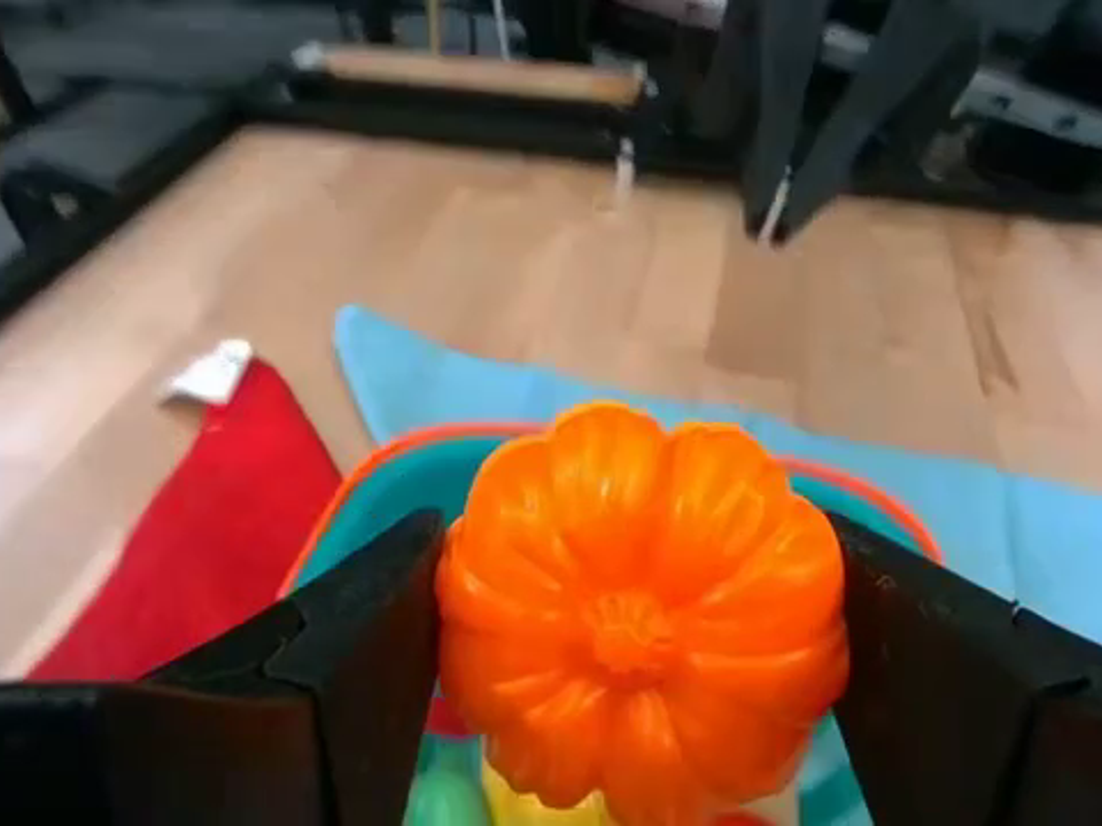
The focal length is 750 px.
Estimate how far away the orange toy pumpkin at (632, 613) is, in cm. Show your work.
Actual size ≈ 4.6 cm
Edges: (443, 623), (840, 604)
Apparent size = √((840 - 443)² + (623 - 604)²) = 397 px
Distance from the camera = focal length · actual size / apparent size = 750 · 4.6 / 397 = 8.7 cm
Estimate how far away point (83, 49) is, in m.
3.05
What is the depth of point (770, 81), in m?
0.22
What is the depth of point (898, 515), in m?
0.21
